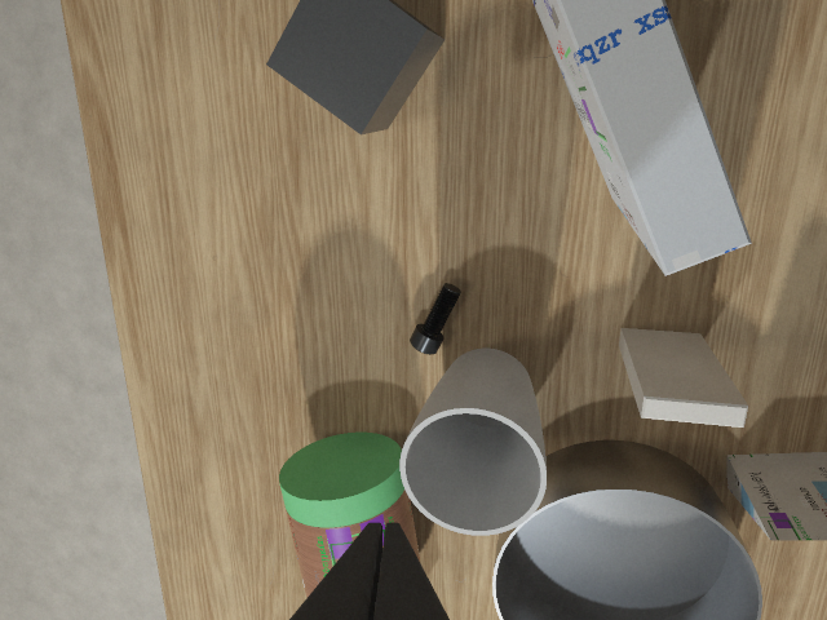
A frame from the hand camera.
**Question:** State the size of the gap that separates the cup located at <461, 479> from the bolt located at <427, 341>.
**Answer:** about 0.010 m

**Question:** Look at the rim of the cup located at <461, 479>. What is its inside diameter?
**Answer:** about 0.055 m

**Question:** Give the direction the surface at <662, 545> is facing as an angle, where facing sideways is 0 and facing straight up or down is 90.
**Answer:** about 90°

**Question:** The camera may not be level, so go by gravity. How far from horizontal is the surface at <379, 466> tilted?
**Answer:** about 90°

